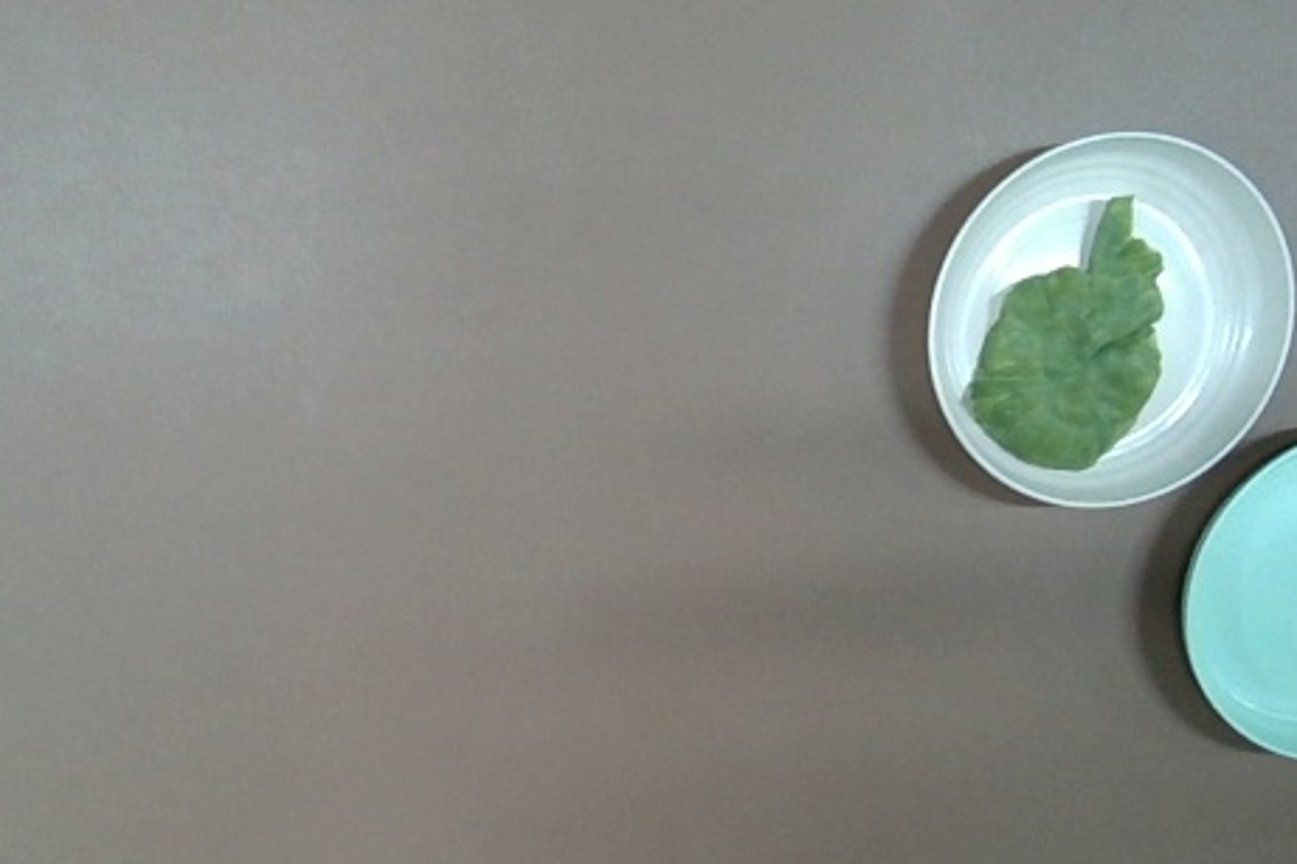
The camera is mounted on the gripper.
the beige plate camera depth: 58 cm
the lettuce real width: 12 cm
the lettuce @ column 1070, row 350 / the beige plate @ column 1230, row 265 distance: 10 cm
